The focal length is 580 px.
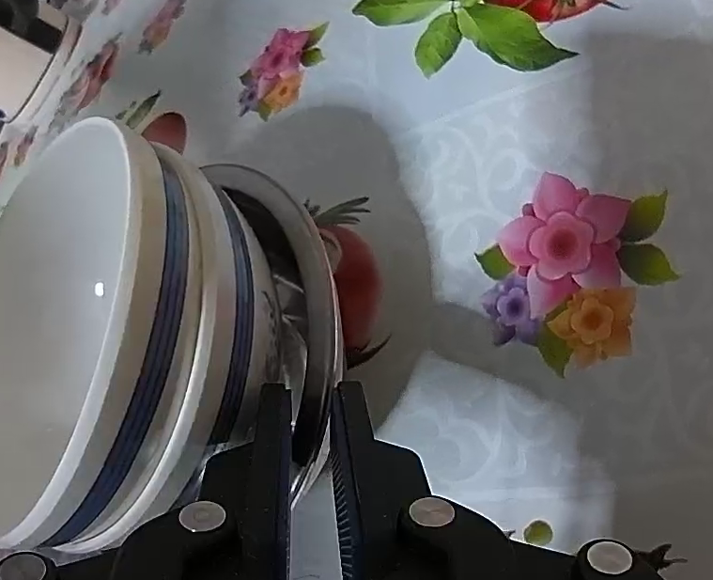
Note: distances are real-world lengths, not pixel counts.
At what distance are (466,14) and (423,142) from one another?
5.7cm

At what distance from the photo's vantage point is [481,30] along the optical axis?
19.5 centimetres

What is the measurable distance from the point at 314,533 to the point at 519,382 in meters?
0.084

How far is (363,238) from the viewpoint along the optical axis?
20.3 cm

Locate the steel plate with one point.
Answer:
[319, 289]

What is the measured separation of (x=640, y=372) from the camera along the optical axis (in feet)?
0.441

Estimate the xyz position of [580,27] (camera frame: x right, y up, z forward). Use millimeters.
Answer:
(77, 85, 169)

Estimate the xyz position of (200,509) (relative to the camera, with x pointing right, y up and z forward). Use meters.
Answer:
(-0.022, -0.033, 0.079)

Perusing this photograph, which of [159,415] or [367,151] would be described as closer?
[159,415]

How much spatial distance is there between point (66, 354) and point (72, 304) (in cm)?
1.6

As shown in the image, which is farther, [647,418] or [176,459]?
[647,418]

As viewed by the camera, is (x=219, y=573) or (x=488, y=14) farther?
(x=488, y=14)

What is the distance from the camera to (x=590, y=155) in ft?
0.518

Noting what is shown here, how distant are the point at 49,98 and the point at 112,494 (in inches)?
21.26

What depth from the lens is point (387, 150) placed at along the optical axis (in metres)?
0.208

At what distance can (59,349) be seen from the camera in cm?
15.8

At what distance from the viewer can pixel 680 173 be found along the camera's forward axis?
139 millimetres

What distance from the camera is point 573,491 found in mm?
136
